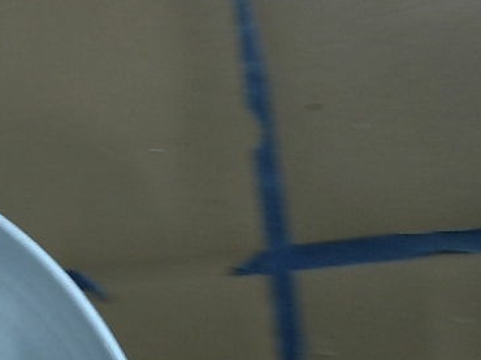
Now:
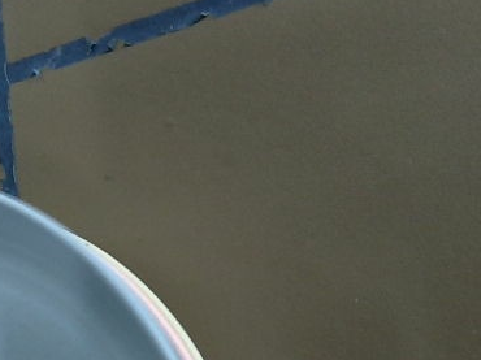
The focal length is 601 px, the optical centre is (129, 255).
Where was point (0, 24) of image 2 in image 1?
out of view
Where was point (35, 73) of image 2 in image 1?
out of view
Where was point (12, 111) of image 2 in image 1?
out of view
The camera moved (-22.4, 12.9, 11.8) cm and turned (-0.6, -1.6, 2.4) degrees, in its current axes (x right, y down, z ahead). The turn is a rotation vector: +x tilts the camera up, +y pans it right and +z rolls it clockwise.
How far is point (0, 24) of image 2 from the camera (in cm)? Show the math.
Same point in image 1: out of view, so can't triangulate
Depth ≈ 27.8 cm
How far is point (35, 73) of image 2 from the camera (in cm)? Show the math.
Same point in image 1: out of view, so can't triangulate
Depth ≈ 26.8 cm
